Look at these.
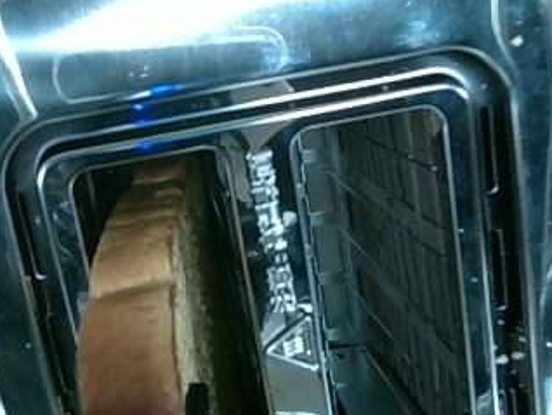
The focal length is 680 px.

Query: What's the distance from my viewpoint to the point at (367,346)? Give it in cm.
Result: 29.5
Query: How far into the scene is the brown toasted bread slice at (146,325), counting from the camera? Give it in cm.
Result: 12.7
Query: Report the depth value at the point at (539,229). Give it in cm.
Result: 17.4
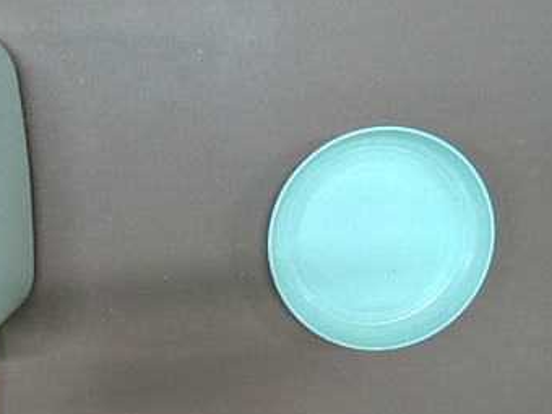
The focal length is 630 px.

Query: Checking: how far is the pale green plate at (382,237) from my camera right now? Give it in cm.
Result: 58.3
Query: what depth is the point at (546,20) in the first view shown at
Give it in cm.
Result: 16.0
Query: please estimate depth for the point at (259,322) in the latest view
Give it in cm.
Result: 58.2
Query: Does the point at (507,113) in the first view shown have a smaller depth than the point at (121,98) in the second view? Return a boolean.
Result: true
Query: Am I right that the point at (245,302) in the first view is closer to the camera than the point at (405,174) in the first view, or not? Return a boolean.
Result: true
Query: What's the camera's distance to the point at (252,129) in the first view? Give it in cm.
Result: 15.4
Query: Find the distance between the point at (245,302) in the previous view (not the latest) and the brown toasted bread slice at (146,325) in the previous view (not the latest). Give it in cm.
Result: 4.6
